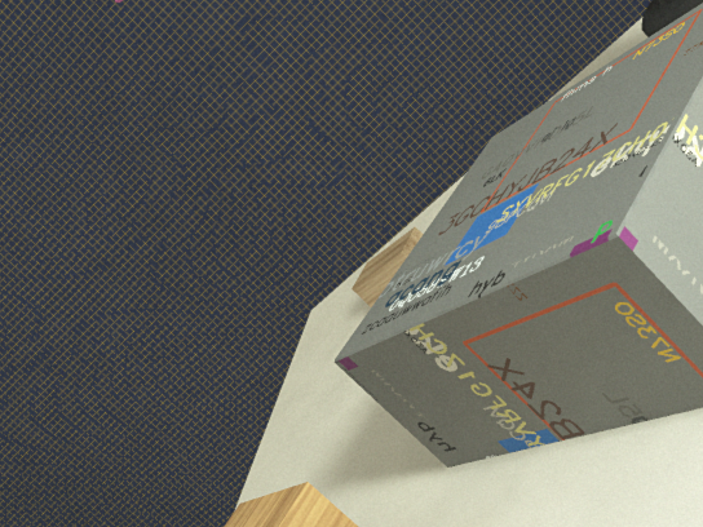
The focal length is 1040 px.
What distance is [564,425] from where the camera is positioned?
0.369m

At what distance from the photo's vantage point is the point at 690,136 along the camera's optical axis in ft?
1.046

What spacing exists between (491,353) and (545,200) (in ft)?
0.186

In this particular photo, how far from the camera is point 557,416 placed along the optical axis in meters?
0.367

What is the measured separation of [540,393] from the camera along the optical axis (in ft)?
1.188

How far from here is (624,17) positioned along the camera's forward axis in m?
2.649

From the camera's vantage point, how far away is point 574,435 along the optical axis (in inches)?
14.56

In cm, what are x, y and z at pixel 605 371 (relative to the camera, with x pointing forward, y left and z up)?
(33.5, -8.2, -3.5)

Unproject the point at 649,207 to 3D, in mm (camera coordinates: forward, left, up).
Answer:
(299, -87, 16)

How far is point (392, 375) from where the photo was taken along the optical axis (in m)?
0.406

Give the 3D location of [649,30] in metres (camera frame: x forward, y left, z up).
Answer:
(0.582, -0.168, 0.131)

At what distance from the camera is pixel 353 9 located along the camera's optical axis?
270.9cm

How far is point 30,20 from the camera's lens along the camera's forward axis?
280.0 cm
